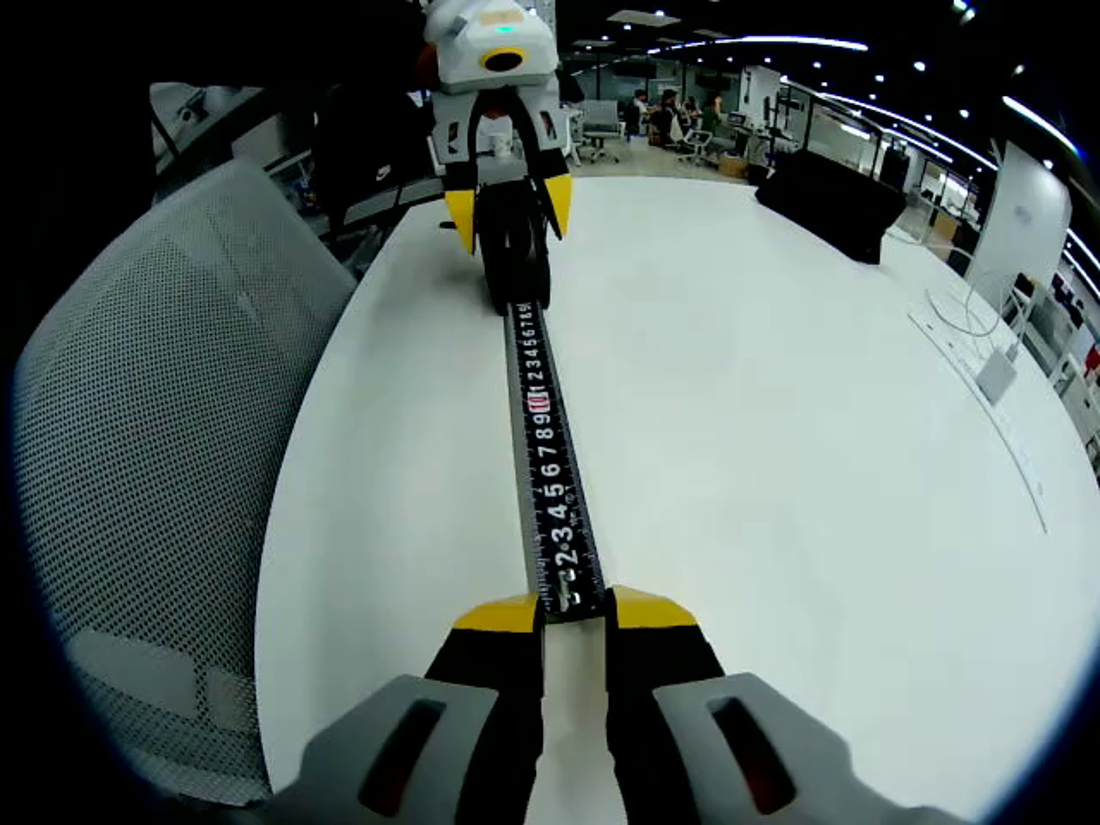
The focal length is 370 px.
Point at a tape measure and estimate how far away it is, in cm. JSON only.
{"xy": [559, 542], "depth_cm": 13.1}
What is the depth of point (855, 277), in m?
0.312
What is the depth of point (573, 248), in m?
0.323
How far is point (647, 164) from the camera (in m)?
3.121
